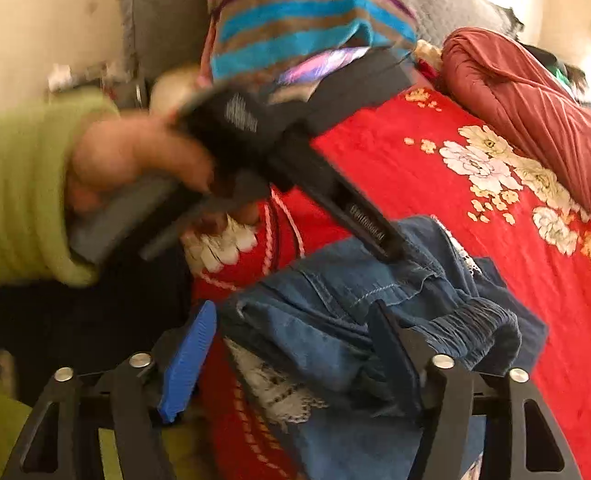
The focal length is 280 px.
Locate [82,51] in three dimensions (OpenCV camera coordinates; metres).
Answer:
(-0.778, -0.681, 0.630)

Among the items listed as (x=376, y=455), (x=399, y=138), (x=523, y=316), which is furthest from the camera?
(x=399, y=138)

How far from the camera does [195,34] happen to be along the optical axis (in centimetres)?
60.1

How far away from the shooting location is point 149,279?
0.681 ft

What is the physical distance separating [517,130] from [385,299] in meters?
0.69

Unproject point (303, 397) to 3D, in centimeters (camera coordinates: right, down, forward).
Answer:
(0.5, 8.9, 14.2)

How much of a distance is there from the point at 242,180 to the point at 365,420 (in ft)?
0.51

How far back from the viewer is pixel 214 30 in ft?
1.84

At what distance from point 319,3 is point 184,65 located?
417 millimetres

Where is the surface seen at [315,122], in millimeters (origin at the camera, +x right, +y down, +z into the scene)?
(10, -55, 124)

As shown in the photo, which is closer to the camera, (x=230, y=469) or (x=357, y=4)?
(x=230, y=469)

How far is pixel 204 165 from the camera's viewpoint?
12.5 cm

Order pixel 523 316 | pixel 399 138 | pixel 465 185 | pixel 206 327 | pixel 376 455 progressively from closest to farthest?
pixel 206 327
pixel 376 455
pixel 523 316
pixel 465 185
pixel 399 138

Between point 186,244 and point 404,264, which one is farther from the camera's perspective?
point 186,244

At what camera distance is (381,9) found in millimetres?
511

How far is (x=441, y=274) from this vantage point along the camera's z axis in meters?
0.18

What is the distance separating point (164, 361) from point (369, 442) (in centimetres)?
13.1

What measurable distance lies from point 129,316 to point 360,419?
176mm

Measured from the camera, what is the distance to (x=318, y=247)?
24.3 cm

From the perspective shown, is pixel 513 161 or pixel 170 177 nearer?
pixel 170 177

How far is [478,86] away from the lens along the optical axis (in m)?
0.59

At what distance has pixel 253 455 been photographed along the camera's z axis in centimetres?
14.1

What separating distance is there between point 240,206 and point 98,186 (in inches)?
3.26
